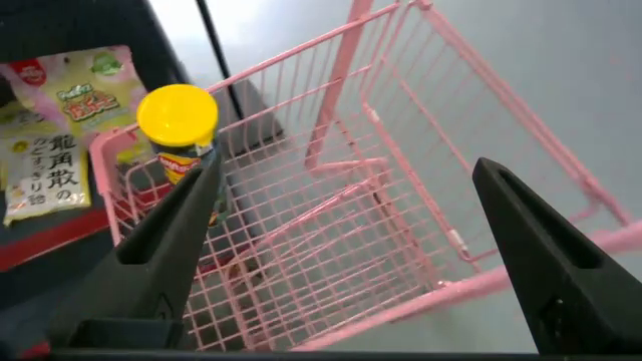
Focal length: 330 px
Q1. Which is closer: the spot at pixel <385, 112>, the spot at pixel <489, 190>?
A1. The spot at pixel <489, 190> is closest.

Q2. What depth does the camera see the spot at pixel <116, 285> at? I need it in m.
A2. Estimated at 0.07 m.

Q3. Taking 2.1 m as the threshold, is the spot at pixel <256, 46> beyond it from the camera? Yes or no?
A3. no

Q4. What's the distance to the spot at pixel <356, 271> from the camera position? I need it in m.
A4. 1.00 m.

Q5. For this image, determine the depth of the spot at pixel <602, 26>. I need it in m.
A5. Roughly 1.55 m.

